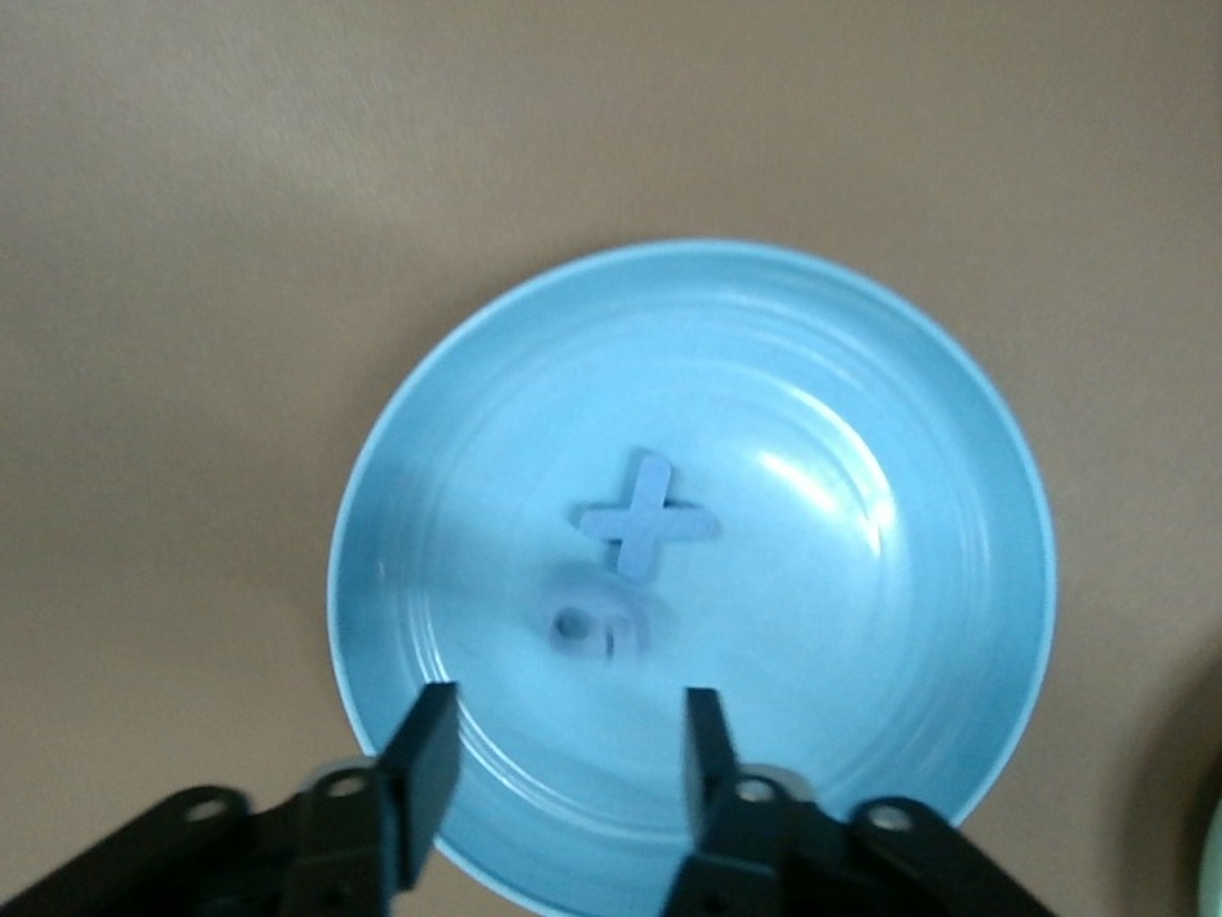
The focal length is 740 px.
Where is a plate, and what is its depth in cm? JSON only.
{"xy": [860, 631], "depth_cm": 22.0}
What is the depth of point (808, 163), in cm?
20.7
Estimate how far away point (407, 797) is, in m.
0.125
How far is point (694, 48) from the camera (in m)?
0.202
